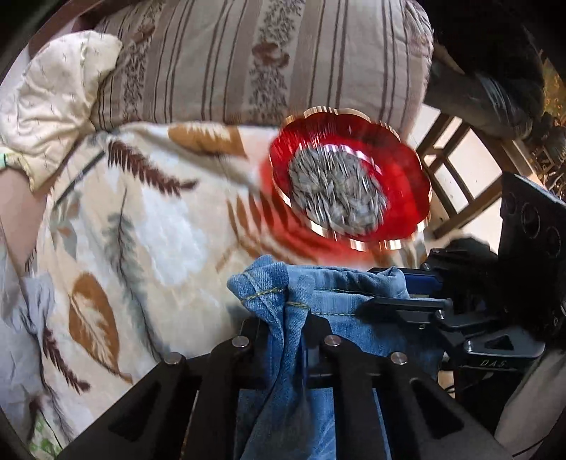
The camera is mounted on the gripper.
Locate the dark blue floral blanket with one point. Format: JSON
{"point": null}
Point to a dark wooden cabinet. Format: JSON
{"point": null}
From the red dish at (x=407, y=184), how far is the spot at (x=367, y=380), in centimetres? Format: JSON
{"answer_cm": 27.1}
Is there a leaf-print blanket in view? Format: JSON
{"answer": true}
